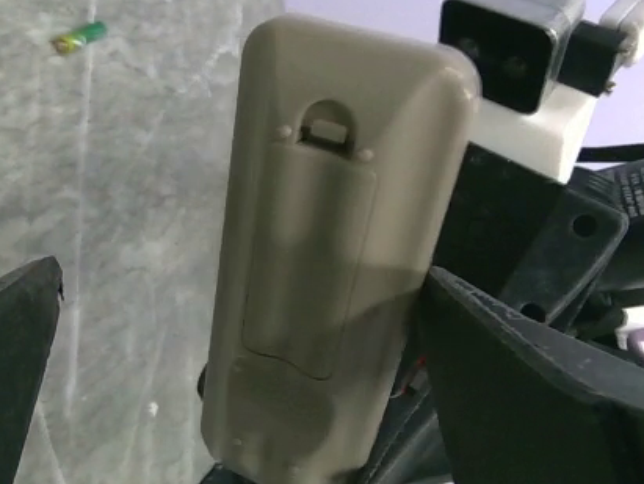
What's the 3D distance pixel (514,207) to pixel (28,408) in mm? Use a full sentence.
The distance separating pixel (514,207) and pixel (28,408) is roughly 164 millimeters.

How far off is pixel (514,207) from whoever took this picture in mm? Use a full sentence.
From where the picture was taken, pixel (514,207) is about 217 millimeters away.

Where along the depth axis is pixel (340,137), counting from the camera in mm? Use a full sentence.
The range from the camera to pixel (340,137) is 121 millimeters.

What's the camera depth reading for pixel (27,24) in mm? Use a full sentence.
Looking through the camera, pixel (27,24) is about 311 millimeters away.

What's the z-distance of pixel (408,176) from the camera in mm? Use a full sentence.
The depth of pixel (408,176) is 123 millimeters.

is pixel (11,267) behind pixel (28,408) depth-wise
True or false?
True

